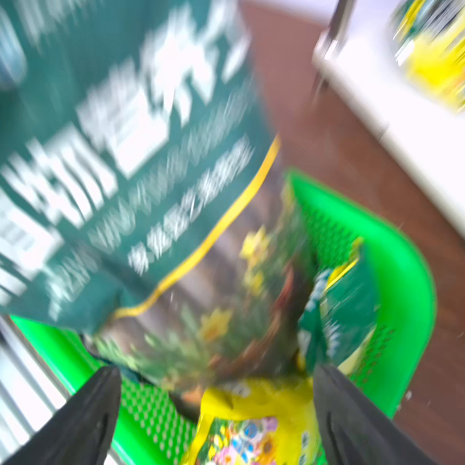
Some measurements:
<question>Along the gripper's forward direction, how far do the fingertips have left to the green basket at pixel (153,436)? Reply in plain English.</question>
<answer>Depth-wise, along the approach, the green basket at pixel (153,436) lies in front of the fingers by 53mm.</answer>
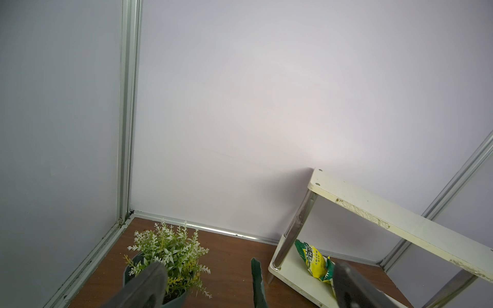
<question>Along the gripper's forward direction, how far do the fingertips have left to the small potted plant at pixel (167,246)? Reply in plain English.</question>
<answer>Depth-wise, along the approach, the small potted plant at pixel (167,246) lies in front of the fingers by 180mm.</answer>
